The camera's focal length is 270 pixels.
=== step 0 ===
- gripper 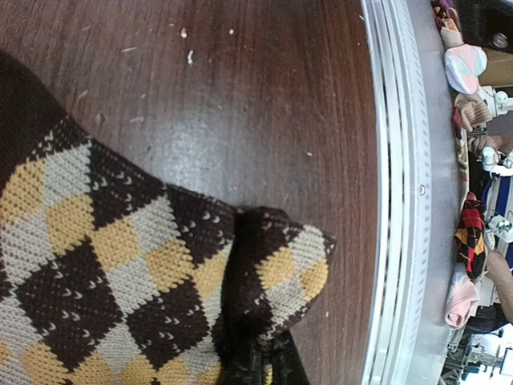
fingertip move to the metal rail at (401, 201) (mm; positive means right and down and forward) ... 108, -5, 119
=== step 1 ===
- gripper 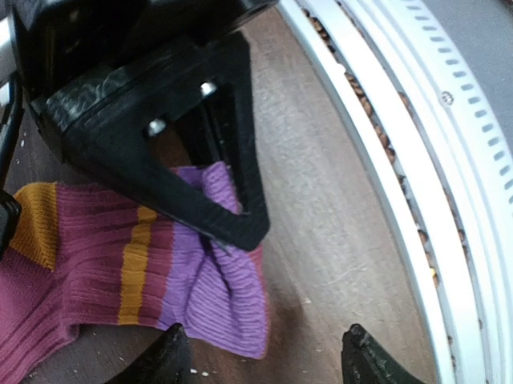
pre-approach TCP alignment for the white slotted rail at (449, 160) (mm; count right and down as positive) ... 114, -52
